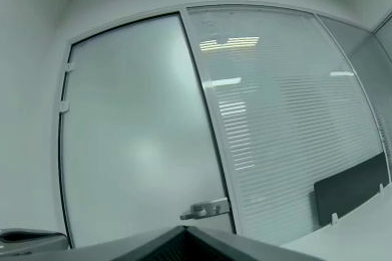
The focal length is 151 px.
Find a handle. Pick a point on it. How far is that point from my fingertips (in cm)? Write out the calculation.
Where the fingertips would meet: pixel (176, 224), depth ≈ 10.7 cm
Handle: pixel (209, 209), depth ≈ 64.0 cm
Forward = object depth - fingertip depth = 64.0 - 10.7 = 53.3 cm
Right of the fingertips ≈ 10.8 cm
Down from the fingertips ≈ 19.1 cm
Total distance = √(forward² + right² + down²) = √(53.3² + 10.8² + 19.1²) = 57.6 cm
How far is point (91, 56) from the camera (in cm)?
84.1
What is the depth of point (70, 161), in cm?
71.8
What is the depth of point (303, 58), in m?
0.759
